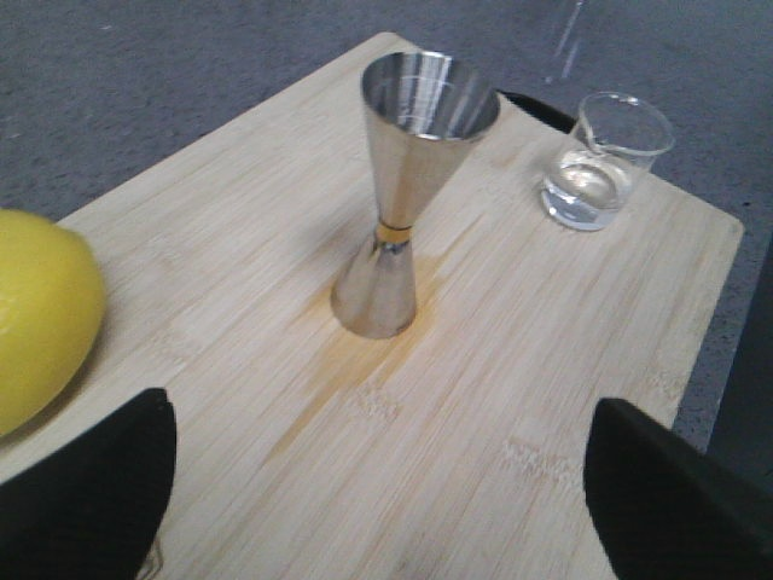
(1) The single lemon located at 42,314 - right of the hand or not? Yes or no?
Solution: no
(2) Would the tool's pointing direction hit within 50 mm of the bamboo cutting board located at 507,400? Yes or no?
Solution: no
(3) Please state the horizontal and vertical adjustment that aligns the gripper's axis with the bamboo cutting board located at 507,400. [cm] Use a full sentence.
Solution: The sideways and vertical offset from the gripper's axis to the bamboo cutting board located at 507,400 is 5.4 cm right and 7.2 cm down.
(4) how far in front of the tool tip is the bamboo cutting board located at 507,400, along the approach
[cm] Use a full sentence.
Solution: Only counting the approach direction, the bamboo cutting board located at 507,400 is forward of the fingertip plane by 12.2 cm.
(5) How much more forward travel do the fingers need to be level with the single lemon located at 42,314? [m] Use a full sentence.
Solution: Moving straight along its axis, the tool tip reaches the level of the single lemon located at 42,314 after 0.075 m.
